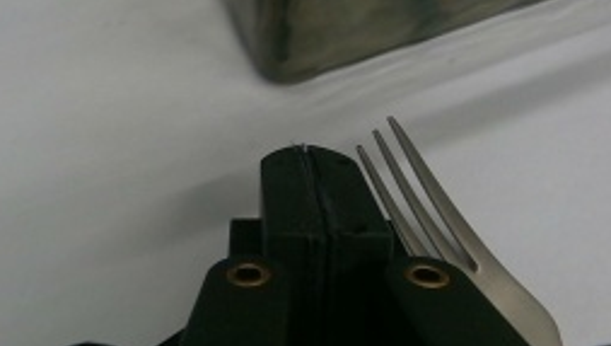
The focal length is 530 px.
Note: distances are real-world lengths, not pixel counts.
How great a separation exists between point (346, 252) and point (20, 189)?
0.294 ft

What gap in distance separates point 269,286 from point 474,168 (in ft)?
0.28

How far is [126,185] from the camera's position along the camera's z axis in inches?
5.03

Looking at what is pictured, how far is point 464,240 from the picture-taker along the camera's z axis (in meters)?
0.13

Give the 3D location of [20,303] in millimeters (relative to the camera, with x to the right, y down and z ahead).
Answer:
(-64, 29, 113)

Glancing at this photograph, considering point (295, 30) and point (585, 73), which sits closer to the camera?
point (295, 30)

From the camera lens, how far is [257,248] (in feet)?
0.29

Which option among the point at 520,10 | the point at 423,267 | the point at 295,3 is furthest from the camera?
the point at 520,10

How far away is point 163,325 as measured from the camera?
11.4 cm

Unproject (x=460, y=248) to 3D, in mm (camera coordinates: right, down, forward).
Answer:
(35, 17, 126)

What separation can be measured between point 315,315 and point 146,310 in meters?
0.05

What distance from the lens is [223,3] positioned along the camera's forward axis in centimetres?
15.6

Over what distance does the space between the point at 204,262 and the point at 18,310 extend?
0.04m

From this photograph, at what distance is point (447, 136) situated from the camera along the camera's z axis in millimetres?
143

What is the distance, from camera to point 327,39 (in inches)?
5.24

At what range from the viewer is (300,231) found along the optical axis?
7.9cm

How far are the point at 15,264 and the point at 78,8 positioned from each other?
79mm

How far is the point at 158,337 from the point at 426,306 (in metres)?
0.07

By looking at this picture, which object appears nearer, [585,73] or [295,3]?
[295,3]

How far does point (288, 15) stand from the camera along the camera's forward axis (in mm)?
121

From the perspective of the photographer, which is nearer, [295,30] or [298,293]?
[298,293]

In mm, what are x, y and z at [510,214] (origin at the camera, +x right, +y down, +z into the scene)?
(50, 10, 135)

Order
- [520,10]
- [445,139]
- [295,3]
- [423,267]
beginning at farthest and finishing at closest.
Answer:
1. [520,10]
2. [445,139]
3. [295,3]
4. [423,267]
